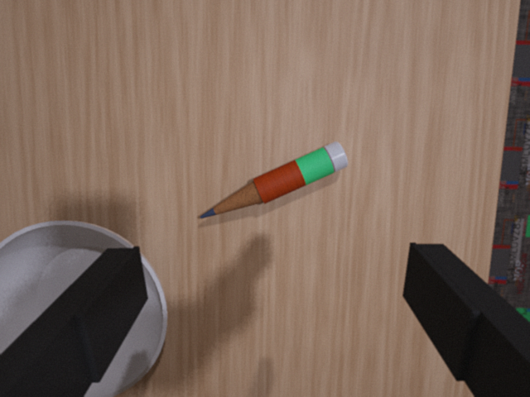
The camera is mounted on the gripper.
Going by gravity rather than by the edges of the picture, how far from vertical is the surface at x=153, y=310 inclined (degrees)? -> 48 deg.
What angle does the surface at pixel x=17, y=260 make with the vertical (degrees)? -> 42 deg.
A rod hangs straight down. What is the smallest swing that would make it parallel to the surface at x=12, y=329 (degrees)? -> 43 deg.
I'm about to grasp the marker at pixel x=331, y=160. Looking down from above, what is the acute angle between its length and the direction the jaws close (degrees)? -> 23 deg.
